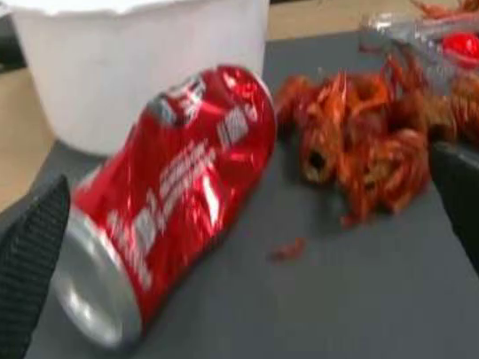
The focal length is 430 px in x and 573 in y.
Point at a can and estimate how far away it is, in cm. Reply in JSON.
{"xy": [161, 200], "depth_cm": 20.4}
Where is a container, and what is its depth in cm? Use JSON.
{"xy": [117, 21], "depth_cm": 27.1}
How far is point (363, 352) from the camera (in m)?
0.191
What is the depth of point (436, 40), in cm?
40.1
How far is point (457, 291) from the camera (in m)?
0.209
